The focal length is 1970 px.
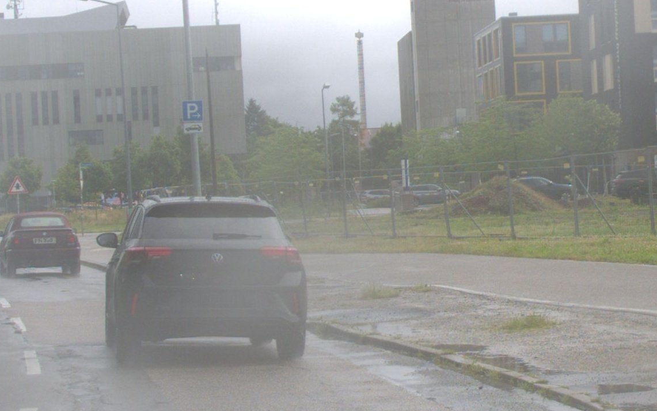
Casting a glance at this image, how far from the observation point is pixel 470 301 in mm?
26088

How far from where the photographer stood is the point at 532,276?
96.7 feet

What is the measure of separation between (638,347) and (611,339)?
85 cm

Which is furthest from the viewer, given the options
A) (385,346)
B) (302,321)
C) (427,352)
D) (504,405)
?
(385,346)

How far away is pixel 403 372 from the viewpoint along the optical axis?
17535 mm

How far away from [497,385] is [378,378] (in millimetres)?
1101

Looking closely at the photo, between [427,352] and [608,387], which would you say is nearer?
[608,387]

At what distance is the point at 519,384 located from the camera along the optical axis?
16.0m

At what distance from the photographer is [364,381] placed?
17.6m

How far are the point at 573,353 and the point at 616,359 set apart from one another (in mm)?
1076

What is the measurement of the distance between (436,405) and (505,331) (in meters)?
6.66

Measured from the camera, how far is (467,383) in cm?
1638

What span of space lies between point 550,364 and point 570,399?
8.21 ft

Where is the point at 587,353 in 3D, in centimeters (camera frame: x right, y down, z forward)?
(236, 134, 1795)

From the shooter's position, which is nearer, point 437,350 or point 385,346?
point 437,350

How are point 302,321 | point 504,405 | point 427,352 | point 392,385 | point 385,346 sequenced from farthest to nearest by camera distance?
point 385,346 > point 427,352 > point 302,321 > point 392,385 > point 504,405

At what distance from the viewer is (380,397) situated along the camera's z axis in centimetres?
1506

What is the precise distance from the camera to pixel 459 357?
18.2 metres

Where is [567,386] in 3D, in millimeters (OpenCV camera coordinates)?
(1886, 1416, 15557)

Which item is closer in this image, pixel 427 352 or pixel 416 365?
pixel 416 365

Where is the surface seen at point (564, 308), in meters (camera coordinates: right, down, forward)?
(2.83, 1.22, 23.67)

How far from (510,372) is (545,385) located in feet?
3.38

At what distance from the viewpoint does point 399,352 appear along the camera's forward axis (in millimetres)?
20133
